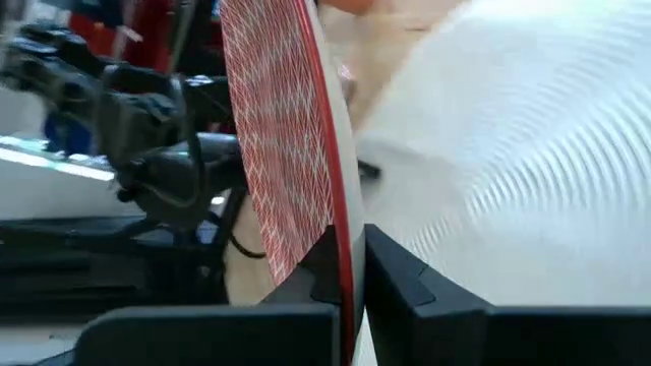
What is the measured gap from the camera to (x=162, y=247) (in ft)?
2.39

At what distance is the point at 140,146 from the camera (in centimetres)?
32.4

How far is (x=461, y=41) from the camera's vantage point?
296 mm

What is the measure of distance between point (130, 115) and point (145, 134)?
0.084 ft

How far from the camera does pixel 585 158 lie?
193 mm

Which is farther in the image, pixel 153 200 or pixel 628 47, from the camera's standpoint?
pixel 153 200

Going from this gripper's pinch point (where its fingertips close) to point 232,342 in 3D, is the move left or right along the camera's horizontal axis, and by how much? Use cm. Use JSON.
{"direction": "left", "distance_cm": 2.0}

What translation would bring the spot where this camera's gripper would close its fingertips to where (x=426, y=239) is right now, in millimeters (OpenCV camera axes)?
(75, 28, 169)

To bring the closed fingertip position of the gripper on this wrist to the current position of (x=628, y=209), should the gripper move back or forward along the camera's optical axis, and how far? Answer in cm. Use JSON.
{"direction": "forward", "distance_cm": 6.2}

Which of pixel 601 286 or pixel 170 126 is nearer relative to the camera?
pixel 601 286

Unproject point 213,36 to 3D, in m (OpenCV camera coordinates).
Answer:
(-0.302, -0.399, 0.882)

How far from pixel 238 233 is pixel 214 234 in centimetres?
10.5

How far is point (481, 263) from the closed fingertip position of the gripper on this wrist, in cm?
16.2

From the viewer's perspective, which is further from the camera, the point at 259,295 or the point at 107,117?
the point at 259,295

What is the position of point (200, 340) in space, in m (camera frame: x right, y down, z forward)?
(-0.013, 0.016, 0.034)

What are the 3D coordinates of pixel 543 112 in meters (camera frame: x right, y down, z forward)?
(0.147, -0.049, 0.221)

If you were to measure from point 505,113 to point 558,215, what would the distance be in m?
0.09

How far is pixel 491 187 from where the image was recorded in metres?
0.24

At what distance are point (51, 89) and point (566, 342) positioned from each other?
47.2 centimetres

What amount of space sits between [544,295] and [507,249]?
3.5 cm

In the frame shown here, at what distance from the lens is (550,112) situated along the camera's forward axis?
0.711 ft

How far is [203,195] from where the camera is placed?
27.6 centimetres

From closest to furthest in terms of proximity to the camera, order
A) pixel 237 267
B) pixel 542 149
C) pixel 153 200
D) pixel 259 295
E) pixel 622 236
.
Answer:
pixel 622 236 → pixel 542 149 → pixel 153 200 → pixel 259 295 → pixel 237 267

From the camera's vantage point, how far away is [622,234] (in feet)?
0.56

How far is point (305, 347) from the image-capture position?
35 mm

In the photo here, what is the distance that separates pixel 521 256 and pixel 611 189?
0.06m

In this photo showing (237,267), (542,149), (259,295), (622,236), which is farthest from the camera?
(237,267)
